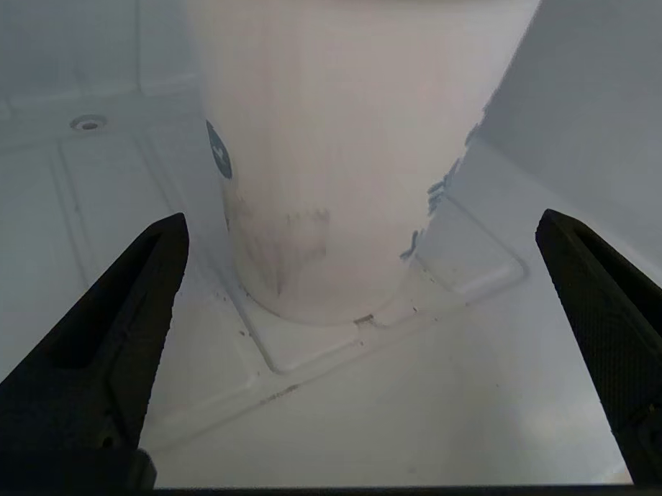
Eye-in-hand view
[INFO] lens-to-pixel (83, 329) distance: 7.9 centimeters
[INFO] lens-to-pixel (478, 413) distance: 13.7 centimeters
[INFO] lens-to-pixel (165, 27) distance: 20.6 centimeters
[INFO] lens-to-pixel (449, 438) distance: 13.1 centimeters
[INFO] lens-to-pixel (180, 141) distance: 21.0 centimeters
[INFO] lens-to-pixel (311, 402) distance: 13.3 centimeters
